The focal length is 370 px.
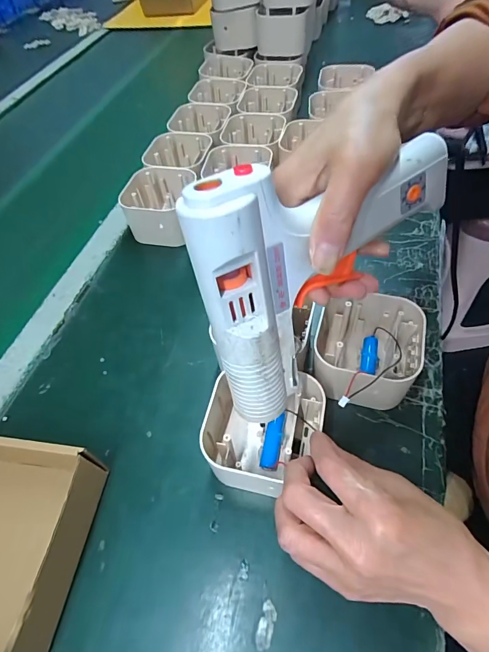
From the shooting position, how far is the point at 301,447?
328 millimetres

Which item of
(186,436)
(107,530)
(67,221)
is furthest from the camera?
(67,221)

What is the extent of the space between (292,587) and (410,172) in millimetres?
289

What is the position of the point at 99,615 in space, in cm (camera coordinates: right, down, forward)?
(-10.4, 20.8, 26.9)

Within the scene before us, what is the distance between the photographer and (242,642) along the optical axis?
25.5 cm

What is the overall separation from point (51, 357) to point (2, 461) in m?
0.113

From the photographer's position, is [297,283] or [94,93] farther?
[94,93]

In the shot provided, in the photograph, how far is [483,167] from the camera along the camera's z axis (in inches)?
28.46

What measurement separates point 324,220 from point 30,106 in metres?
0.900

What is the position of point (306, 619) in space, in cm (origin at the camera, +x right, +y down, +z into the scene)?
(4.3, 20.3, 25.9)

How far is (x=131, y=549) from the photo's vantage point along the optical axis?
0.294m

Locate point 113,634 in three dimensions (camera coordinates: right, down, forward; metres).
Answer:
(-0.092, 0.216, 0.262)

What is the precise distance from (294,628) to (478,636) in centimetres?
11.2

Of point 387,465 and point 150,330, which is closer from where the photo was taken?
point 387,465

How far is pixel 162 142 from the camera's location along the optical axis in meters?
0.548

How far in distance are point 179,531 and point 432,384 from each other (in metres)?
0.259

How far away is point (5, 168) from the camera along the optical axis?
2.544 ft

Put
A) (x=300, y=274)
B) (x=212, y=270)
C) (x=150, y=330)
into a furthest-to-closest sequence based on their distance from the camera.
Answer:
(x=150, y=330) > (x=300, y=274) > (x=212, y=270)

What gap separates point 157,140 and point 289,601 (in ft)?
1.856

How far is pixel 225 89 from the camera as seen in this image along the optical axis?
2.086 feet

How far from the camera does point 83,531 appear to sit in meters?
0.301

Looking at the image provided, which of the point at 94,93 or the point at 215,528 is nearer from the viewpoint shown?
the point at 215,528

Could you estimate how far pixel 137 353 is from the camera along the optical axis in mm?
401
